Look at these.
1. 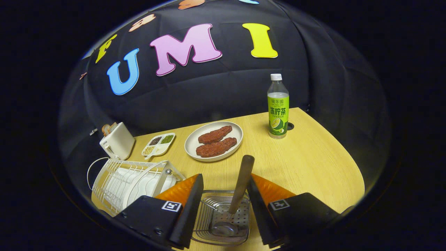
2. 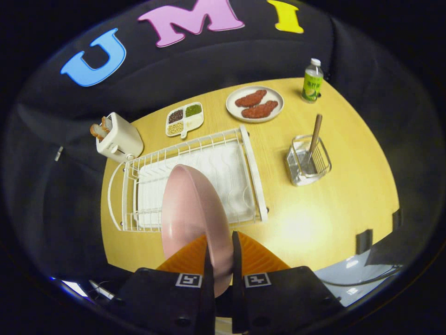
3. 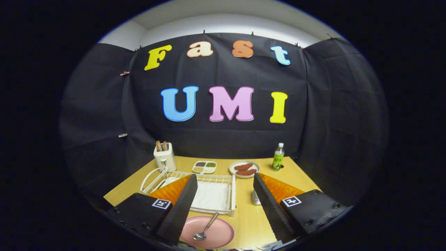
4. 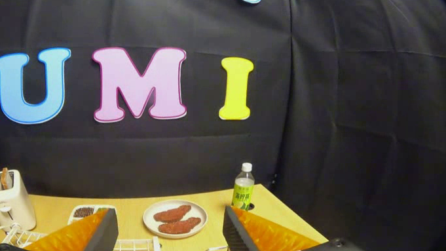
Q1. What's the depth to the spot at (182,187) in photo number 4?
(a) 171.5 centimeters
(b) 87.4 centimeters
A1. (b) 87.4 centimeters

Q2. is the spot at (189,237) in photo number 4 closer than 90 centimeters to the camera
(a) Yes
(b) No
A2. (a) Yes

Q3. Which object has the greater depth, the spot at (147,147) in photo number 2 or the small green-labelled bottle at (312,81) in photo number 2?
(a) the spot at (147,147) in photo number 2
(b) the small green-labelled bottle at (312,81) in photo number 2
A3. (a) the spot at (147,147) in photo number 2

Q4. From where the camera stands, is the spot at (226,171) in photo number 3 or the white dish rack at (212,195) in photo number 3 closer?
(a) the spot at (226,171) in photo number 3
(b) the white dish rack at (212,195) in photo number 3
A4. (b) the white dish rack at (212,195) in photo number 3

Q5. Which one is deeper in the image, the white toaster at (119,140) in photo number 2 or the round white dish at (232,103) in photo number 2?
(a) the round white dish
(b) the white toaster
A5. (a) the round white dish

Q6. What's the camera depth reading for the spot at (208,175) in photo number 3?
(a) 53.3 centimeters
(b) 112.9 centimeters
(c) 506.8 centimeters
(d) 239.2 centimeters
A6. (a) 53.3 centimeters

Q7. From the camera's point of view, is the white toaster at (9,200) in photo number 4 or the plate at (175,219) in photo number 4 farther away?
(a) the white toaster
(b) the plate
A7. (b) the plate

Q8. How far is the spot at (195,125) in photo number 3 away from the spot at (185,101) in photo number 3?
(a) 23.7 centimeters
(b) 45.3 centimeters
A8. (a) 23.7 centimeters

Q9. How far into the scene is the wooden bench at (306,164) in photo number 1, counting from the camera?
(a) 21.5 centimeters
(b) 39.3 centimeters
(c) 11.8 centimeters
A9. (a) 21.5 centimeters

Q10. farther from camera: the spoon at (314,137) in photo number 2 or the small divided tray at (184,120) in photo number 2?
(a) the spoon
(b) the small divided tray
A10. (b) the small divided tray

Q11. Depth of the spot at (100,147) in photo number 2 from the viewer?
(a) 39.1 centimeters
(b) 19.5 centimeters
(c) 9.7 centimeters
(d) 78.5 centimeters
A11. (a) 39.1 centimeters

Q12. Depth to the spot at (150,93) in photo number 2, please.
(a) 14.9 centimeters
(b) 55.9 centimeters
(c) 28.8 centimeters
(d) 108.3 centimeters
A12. (b) 55.9 centimeters

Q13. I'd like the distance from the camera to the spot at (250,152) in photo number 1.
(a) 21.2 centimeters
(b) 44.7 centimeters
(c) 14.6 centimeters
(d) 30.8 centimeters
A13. (d) 30.8 centimeters

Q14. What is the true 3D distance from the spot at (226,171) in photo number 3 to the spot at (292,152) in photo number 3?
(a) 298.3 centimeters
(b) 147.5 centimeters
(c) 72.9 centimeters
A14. (c) 72.9 centimeters

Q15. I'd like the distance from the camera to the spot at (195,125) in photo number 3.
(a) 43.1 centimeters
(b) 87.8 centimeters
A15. (b) 87.8 centimeters

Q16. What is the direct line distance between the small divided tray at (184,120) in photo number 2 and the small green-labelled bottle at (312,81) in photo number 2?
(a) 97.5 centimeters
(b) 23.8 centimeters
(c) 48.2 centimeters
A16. (c) 48.2 centimeters

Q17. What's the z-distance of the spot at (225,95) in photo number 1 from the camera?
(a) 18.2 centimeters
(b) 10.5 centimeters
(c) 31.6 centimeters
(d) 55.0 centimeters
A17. (d) 55.0 centimeters

